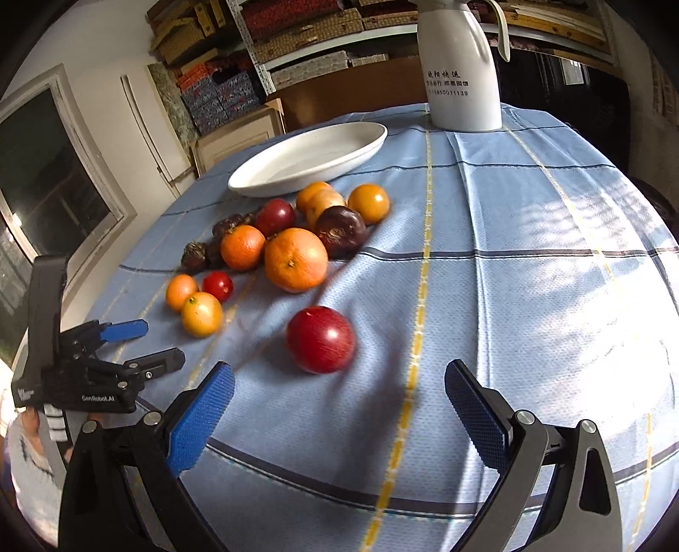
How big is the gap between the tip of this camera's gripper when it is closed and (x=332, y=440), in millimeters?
43

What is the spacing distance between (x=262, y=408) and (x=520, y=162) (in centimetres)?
37.5

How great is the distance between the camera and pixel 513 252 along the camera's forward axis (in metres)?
0.165

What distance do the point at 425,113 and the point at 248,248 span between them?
0.507 meters

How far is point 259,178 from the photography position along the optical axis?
403 mm

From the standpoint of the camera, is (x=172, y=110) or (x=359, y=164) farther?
(x=172, y=110)

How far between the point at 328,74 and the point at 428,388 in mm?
1326

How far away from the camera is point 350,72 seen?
89.3cm

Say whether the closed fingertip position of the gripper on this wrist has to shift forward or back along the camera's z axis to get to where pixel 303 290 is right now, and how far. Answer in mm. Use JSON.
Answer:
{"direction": "forward", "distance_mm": 61}

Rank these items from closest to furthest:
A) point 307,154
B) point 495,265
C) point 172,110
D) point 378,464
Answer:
point 378,464 < point 495,265 < point 307,154 < point 172,110

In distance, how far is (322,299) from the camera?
0.183 meters

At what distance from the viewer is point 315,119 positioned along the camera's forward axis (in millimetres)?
1080

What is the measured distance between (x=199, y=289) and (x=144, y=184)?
137.2 centimetres

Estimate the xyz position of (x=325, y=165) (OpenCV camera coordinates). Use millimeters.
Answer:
(-18, -139, 269)

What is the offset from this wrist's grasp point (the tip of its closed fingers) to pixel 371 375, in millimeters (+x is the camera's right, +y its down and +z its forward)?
(16, 11, 10)

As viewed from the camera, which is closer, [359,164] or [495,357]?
[495,357]

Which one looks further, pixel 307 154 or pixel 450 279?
pixel 307 154

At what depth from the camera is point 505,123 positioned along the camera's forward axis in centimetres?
35.0

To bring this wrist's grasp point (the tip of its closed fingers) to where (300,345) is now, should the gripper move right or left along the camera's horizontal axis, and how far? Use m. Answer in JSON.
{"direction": "left", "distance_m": 0.023}

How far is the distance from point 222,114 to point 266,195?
142.7 cm

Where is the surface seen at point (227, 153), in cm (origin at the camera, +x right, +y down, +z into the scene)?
(-64.4, -76.4, 123.2)

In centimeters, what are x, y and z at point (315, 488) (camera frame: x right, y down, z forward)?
(-1.3, 9.9, 10.2)

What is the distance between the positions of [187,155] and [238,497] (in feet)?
5.812

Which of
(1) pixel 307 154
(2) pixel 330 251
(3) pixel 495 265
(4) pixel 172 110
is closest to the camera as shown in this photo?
(3) pixel 495 265

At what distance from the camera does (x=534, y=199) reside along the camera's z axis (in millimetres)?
195

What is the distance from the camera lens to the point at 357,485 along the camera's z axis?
99 mm

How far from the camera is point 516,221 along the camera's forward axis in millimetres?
185
